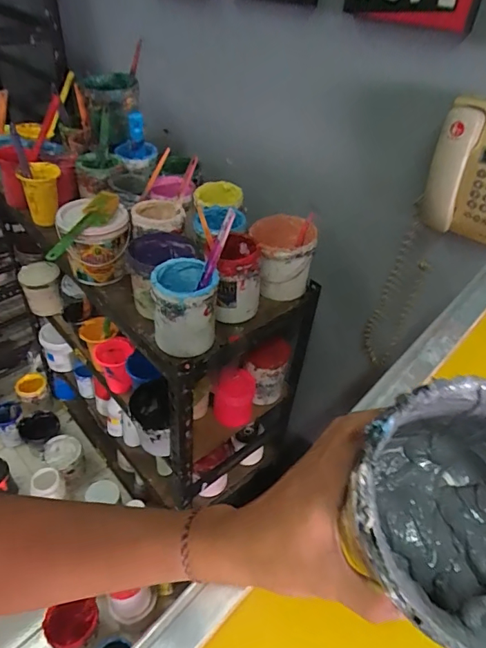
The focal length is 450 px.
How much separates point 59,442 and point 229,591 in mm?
1290

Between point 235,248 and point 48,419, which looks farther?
point 48,419

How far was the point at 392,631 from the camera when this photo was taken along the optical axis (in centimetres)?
35.8

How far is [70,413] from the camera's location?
5.352 ft

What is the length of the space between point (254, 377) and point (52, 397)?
99.2 centimetres

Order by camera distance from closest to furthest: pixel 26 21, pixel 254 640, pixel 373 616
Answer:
pixel 373 616 → pixel 254 640 → pixel 26 21

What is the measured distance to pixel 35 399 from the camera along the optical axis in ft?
5.264

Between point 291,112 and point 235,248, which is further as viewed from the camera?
point 291,112

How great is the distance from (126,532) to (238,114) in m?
1.003

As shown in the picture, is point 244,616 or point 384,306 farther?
point 384,306

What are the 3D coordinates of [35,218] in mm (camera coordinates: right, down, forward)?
(-464, -236, 1014)

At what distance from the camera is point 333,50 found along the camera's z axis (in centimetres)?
86.3

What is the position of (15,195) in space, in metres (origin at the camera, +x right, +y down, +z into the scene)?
(-0.537, -0.303, 1.070)

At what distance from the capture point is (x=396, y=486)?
324mm

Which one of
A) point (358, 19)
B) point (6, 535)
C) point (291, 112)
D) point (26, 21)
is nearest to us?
point (6, 535)

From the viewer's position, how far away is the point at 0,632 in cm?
115.8

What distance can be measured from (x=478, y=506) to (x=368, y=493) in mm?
150

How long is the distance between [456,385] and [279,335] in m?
0.707

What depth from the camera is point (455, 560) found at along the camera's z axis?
297 millimetres

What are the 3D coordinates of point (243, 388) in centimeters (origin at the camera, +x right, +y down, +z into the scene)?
(0.1, 13.7, 96.7)

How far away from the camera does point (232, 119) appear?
44.53 inches

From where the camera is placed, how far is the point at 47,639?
1.129 m

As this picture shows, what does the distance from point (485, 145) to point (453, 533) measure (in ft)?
1.691
